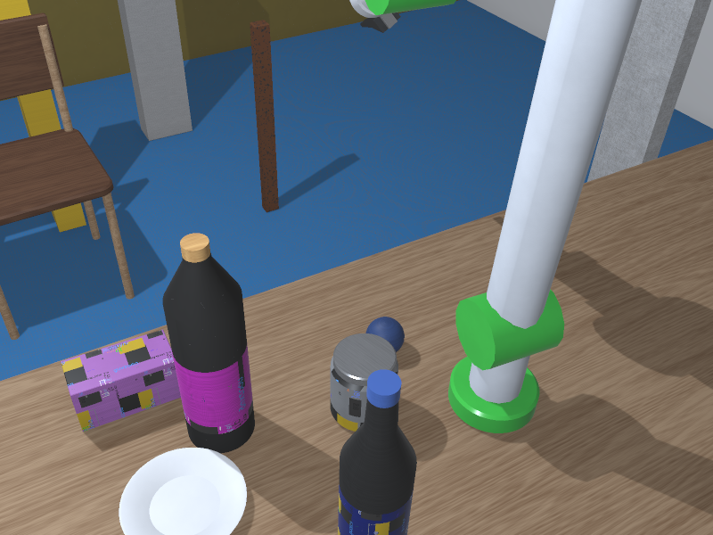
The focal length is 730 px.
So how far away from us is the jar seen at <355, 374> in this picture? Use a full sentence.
The estimated depth of the jar seen at <355, 374> from the camera is 90.2cm.

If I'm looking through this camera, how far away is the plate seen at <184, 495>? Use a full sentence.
Measured from the camera, the plate seen at <184, 495> is 88.4cm away.

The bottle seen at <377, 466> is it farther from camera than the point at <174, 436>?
no

